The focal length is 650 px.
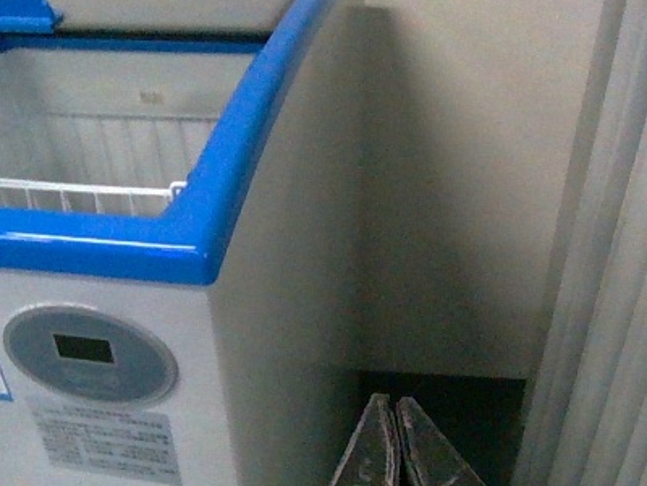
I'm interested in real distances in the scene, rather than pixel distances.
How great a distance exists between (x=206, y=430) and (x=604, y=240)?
0.525m

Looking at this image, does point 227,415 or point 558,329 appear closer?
point 227,415

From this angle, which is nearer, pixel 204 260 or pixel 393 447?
pixel 393 447

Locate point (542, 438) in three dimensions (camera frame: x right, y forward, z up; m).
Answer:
(0.332, 0.953, -0.295)

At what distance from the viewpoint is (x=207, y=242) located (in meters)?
0.352

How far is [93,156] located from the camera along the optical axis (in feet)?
3.315

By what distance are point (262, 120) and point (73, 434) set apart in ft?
0.823

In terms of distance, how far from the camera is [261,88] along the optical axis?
0.476 metres

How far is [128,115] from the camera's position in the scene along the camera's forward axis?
3.162 feet

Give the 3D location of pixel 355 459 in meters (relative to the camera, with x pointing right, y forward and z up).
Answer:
(0.004, 0.078, -0.027)

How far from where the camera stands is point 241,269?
407 mm

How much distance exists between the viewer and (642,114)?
0.636 metres

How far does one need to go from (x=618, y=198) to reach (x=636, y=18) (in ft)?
0.602

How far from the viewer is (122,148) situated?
994 millimetres

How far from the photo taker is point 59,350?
399 mm

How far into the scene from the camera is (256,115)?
0.446 meters

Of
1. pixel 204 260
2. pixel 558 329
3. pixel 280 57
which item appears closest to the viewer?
pixel 204 260

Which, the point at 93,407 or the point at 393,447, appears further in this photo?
the point at 93,407

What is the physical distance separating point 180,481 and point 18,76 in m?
0.713

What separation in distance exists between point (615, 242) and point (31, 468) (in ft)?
1.995

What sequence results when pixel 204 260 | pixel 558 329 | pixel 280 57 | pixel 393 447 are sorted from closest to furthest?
pixel 393 447 → pixel 204 260 → pixel 280 57 → pixel 558 329

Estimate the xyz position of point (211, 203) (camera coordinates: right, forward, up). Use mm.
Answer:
(-65, 375, 23)

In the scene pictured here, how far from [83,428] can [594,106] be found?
64.9 centimetres
